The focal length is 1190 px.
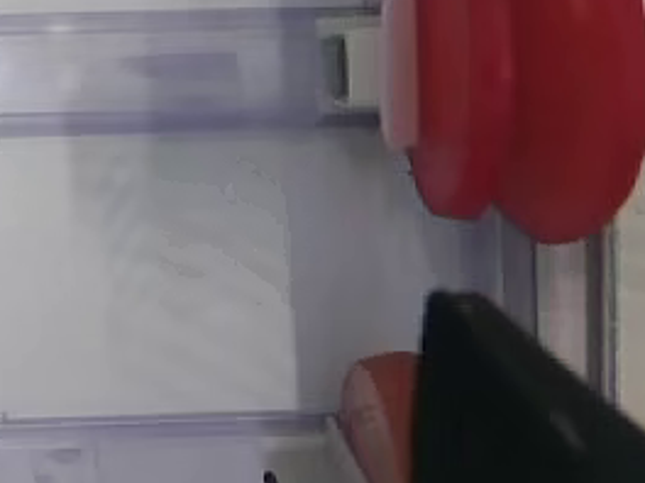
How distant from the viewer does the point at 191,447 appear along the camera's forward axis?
347 millimetres

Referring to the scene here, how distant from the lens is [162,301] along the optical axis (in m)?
0.34

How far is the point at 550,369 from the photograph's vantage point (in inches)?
4.13

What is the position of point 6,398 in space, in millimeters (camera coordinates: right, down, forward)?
(-88, 44, 336)

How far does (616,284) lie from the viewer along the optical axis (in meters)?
0.36

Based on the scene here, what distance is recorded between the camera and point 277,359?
34.7 centimetres

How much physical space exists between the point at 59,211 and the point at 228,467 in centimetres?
8.6

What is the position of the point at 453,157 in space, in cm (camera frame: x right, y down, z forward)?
(2.9, -1.9, 27.5)

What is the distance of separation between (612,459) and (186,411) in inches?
10.32

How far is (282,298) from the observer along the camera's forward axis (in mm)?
343

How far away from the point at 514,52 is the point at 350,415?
0.353ft

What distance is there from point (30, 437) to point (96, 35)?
4.49 inches

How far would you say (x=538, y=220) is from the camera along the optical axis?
0.940ft

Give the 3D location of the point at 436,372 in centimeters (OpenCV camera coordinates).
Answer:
(1.0, 1.2, 11.5)

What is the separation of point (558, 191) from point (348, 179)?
7.8 cm

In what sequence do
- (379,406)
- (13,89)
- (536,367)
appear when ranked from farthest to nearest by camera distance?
(13,89)
(379,406)
(536,367)

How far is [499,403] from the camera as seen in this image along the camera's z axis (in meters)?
0.10

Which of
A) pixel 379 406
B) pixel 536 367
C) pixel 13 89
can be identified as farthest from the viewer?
pixel 13 89

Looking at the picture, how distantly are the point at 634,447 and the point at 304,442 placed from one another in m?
0.26

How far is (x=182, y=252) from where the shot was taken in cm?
33.6

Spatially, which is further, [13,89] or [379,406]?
[13,89]

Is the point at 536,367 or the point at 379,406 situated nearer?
the point at 536,367
